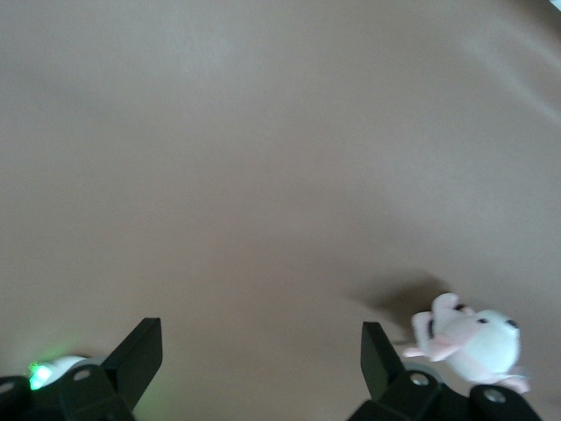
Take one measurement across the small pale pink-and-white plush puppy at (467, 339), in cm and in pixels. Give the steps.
True span: about 18.8 cm
Edges: (412, 318), (517, 359)
Apparent span = sqrt((517 - 412)^2 + (359 - 318)^2) = 113 px
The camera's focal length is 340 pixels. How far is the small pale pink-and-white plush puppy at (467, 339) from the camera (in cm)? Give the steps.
Distance from the camera = focal length * true span / apparent span = 340 * 18.8 / 113 = 56.6 cm
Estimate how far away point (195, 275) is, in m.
0.617
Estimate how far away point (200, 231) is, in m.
0.595
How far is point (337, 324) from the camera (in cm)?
63.8
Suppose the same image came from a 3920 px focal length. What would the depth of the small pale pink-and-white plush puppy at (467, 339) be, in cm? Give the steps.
Distance from the camera = focal length * true span / apparent span = 3920 * 18.8 / 113 = 652.2 cm
